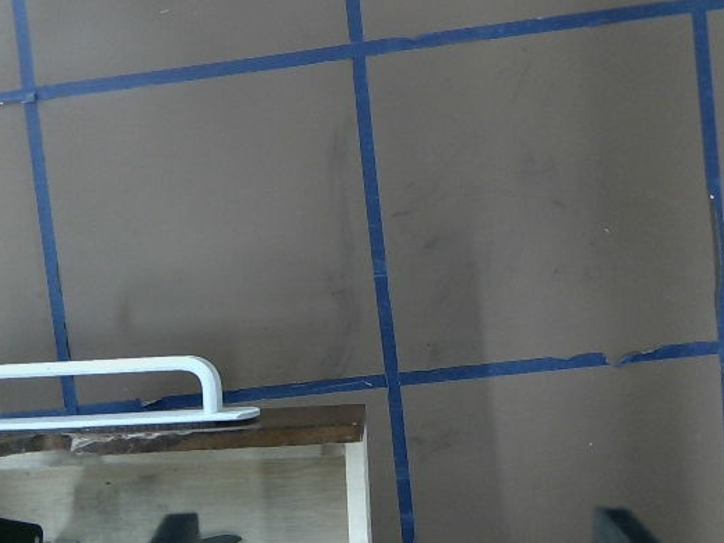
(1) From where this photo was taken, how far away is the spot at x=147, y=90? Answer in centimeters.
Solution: About 46.9 cm from the camera.
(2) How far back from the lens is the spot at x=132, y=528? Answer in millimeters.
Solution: Its depth is about 367 mm.
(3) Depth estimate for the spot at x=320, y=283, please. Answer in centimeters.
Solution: Approximately 47.2 cm.
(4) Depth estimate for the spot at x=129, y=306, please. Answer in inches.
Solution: It's about 18.8 in away.
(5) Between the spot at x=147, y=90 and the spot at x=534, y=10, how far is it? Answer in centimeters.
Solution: About 28.3 cm, straight-line.
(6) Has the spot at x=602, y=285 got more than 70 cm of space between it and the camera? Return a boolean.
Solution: false
